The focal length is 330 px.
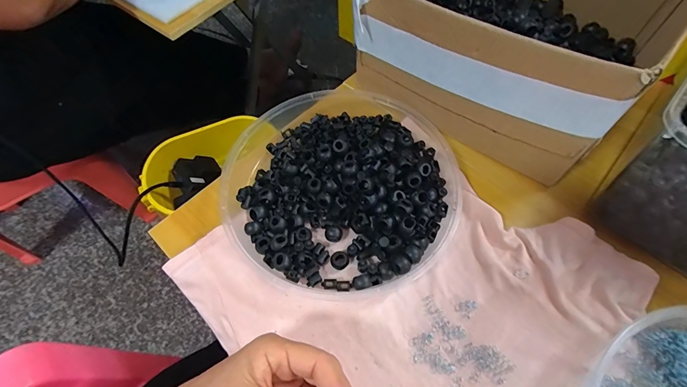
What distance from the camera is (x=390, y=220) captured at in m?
0.32

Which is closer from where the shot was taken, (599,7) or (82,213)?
(599,7)

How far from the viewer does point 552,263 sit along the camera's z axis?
317 mm

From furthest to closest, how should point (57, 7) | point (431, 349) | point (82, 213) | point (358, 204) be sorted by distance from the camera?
point (82, 213) > point (57, 7) > point (358, 204) > point (431, 349)

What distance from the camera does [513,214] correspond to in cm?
34.9

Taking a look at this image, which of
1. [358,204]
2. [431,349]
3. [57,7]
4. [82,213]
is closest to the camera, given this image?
[431,349]

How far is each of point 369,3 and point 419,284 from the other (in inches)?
11.05

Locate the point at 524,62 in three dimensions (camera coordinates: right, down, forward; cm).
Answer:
(14.9, -10.7, 27.3)

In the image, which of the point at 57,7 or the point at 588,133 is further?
the point at 57,7

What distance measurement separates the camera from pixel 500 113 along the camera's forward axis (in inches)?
12.84

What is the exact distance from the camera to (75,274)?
839 millimetres

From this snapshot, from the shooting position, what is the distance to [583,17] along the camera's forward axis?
40.5 centimetres

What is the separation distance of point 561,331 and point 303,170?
11.11 inches

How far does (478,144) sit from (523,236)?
0.380ft

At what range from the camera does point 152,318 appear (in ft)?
2.62

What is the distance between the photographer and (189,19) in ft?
1.75

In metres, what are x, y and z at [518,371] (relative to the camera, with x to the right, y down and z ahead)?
(0.145, 0.147, 0.276)

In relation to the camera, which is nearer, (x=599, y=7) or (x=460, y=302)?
(x=460, y=302)

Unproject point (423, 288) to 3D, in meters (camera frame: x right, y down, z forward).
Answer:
(0.075, 0.089, 0.312)

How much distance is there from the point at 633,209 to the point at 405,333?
22.7 centimetres

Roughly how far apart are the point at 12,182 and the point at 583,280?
0.90 metres

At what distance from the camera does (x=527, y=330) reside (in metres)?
0.29

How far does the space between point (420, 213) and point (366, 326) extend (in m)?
0.12
